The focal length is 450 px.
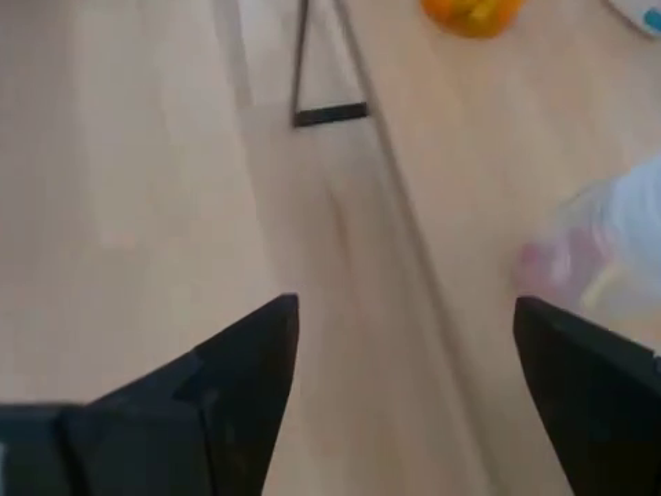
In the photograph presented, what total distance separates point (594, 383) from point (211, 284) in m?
0.222

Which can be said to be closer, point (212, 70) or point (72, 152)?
point (72, 152)

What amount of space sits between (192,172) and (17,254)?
0.339 ft

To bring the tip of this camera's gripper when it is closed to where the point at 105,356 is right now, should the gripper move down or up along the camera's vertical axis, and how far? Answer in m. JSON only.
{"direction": "down", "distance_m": 0.038}

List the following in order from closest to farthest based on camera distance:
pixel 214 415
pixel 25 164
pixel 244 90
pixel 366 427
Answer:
pixel 214 415, pixel 366 427, pixel 25 164, pixel 244 90

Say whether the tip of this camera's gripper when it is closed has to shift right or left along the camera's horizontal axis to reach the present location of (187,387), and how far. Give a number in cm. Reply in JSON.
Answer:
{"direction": "left", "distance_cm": 3.9}

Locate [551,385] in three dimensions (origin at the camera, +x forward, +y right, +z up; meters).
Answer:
(0.087, 0.045, -0.028)

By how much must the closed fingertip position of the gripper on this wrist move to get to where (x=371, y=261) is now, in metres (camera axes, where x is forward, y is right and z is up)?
(0.173, 0.007, 0.011)

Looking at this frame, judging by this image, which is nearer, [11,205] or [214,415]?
[214,415]

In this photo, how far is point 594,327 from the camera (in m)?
0.086

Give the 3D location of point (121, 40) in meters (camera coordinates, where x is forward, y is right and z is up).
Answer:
(0.312, -0.140, 0.140)

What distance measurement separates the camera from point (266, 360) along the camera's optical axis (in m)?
0.086

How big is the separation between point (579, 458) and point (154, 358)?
0.723 feet

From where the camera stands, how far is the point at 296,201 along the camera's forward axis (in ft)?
0.945

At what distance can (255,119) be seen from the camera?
304 millimetres

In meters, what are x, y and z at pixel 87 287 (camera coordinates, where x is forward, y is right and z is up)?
(0.256, -0.133, -0.022)

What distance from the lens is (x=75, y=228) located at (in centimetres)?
26.6

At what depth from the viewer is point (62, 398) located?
0.237 meters

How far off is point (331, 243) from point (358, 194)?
39mm

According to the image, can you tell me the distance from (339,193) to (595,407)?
0.764 feet

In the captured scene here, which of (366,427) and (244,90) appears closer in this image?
(366,427)

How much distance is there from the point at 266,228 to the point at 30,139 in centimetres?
14.9

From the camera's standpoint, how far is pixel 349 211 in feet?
0.953

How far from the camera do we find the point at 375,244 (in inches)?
11.23

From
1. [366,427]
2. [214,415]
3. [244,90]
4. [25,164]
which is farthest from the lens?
[244,90]

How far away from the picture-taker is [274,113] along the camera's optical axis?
308 mm

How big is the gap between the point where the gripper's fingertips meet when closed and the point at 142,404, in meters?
0.064
